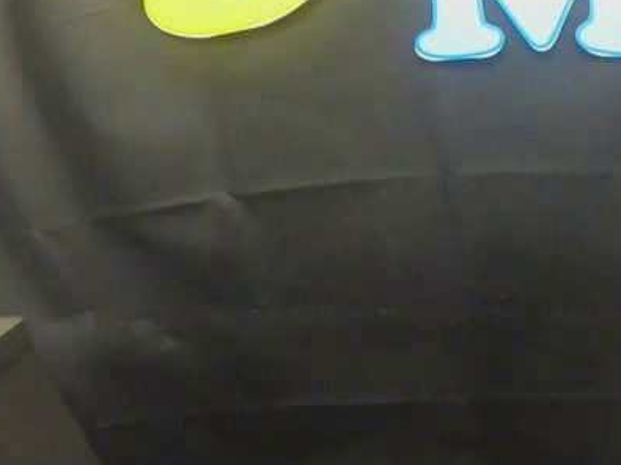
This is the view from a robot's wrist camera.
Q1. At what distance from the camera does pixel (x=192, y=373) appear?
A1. ~65.8 cm

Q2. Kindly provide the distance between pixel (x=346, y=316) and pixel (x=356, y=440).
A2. ~21.0 cm

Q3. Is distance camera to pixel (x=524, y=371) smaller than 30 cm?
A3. No

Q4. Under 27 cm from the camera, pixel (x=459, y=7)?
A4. No

